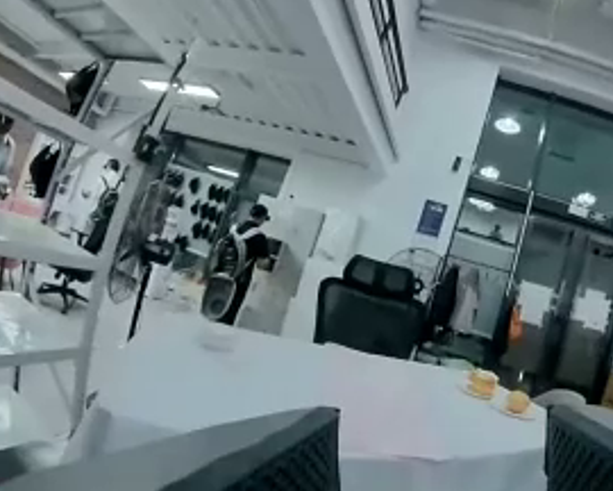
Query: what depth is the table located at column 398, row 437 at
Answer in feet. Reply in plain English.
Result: Approximately 2.0 ft.
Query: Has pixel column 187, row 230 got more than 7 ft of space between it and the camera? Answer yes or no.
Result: yes
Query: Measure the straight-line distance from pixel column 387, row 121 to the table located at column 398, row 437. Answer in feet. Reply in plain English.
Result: Approximately 11.6 ft.
